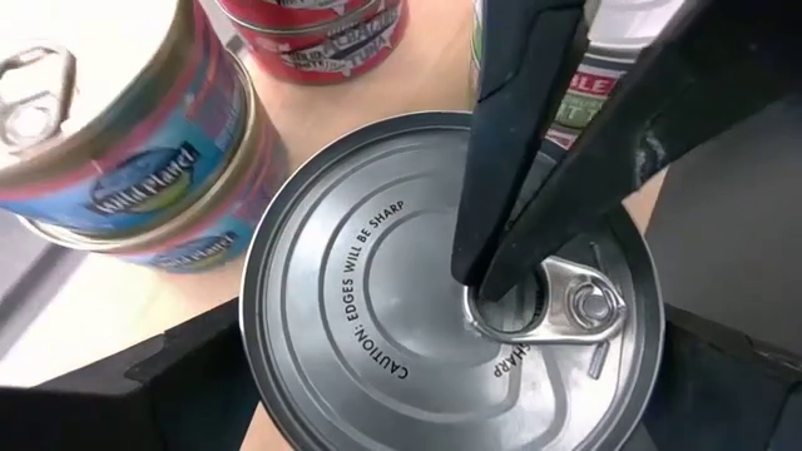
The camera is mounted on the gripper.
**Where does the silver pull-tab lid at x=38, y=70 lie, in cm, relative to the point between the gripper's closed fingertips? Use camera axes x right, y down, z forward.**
-9.5, -5.6, -1.7

